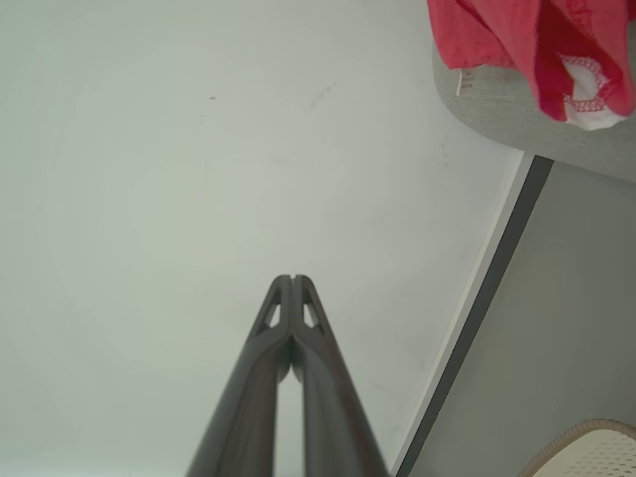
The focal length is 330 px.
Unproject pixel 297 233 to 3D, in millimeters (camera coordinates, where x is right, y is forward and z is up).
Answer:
(-42, 600, 9)

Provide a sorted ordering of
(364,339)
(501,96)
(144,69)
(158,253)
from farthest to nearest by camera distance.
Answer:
1. (364,339)
2. (158,253)
3. (144,69)
4. (501,96)

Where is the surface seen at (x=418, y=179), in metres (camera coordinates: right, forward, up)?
(0.173, 0.591, 0.103)

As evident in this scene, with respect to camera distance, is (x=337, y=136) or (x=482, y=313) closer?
(x=337, y=136)

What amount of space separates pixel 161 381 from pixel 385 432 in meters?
0.612

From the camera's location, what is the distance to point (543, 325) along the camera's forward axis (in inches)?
23.31

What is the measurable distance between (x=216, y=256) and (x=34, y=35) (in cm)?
41.8

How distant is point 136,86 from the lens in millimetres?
472

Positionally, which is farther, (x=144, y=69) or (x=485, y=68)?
(x=144, y=69)

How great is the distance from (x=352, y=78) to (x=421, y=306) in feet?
1.534

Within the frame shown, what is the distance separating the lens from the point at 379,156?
0.565 metres

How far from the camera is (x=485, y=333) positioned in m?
0.728

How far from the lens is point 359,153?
0.558 meters

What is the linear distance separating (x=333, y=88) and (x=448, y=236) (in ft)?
1.141

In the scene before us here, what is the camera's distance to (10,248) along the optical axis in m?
0.531

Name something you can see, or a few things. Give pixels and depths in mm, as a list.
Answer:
- clothing [542, 53]: 141 mm

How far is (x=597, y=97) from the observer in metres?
0.149

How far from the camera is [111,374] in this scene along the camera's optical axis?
67.3 centimetres
